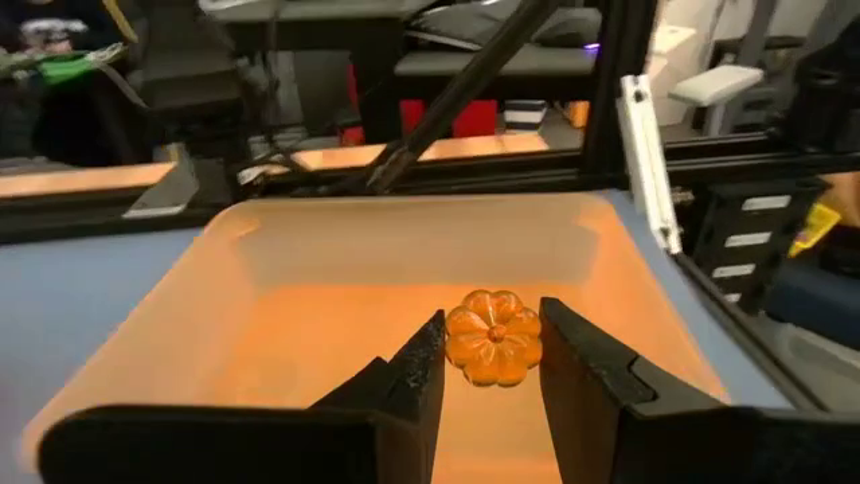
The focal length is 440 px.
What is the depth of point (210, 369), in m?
0.248
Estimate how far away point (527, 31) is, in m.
0.326
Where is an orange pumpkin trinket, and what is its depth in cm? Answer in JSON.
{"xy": [493, 347], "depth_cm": 8.9}
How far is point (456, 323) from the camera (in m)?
0.094
